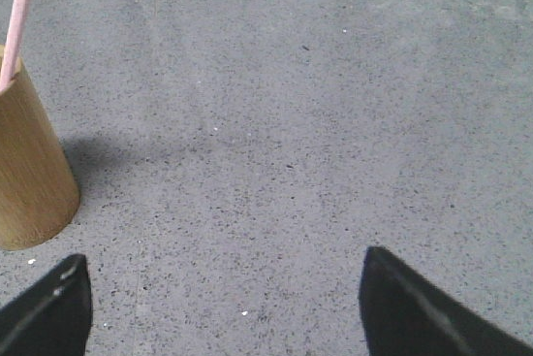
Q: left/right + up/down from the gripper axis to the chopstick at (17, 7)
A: Left by 4.5in and up by 2.2in
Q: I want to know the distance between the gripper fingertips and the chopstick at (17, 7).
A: Approximately 8.3in
